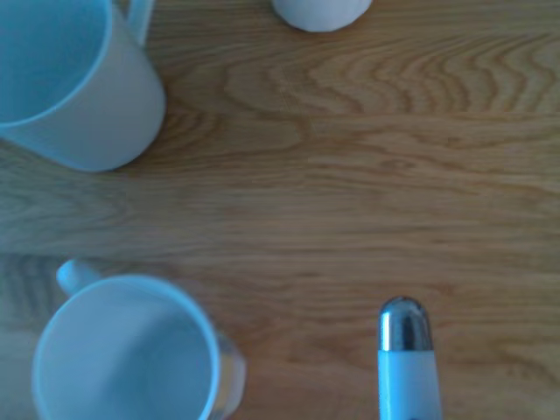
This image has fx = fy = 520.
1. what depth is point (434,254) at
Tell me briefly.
The estimated depth of point (434,254) from the camera is 28.6 centimeters.
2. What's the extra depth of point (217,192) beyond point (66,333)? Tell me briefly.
How much farther point (217,192) is than point (66,333) from the camera: 8.4 centimeters.
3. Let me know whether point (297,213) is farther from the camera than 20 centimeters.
Yep.
